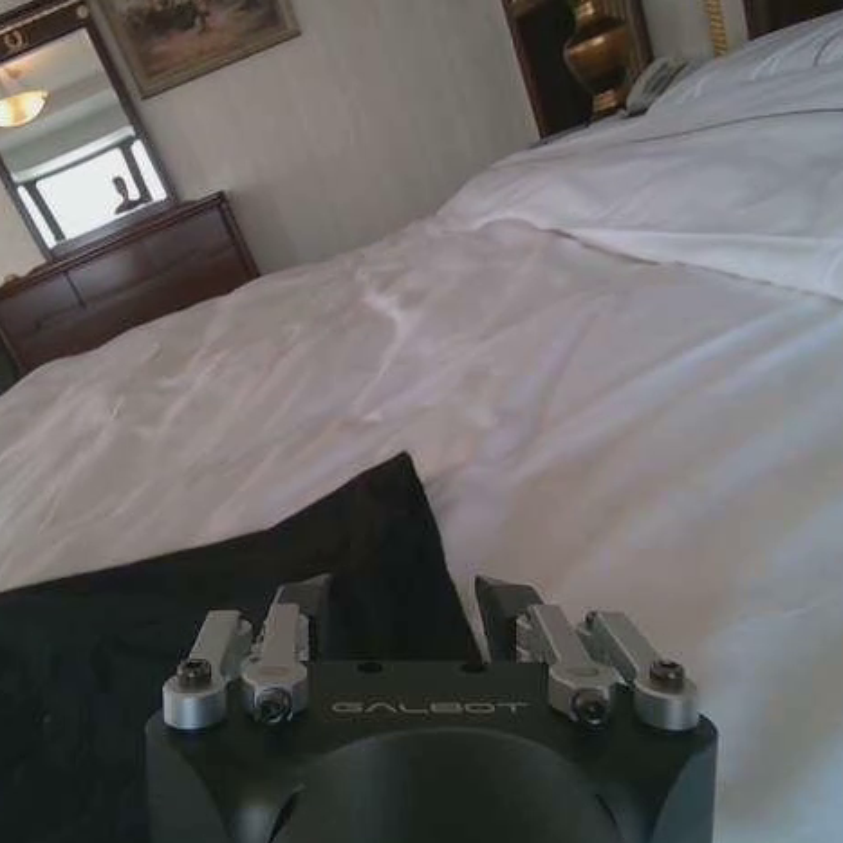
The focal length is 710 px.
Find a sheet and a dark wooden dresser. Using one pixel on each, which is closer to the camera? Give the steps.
Sheet: pixel (665, 437), depth: about 37.6 cm
Dark wooden dresser: pixel (181, 260), depth: about 305.1 cm
Compare the depths: 37.6 < 305.1
Answer: sheet
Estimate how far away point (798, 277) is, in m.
0.45
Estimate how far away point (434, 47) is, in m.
3.37
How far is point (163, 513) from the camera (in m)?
0.54
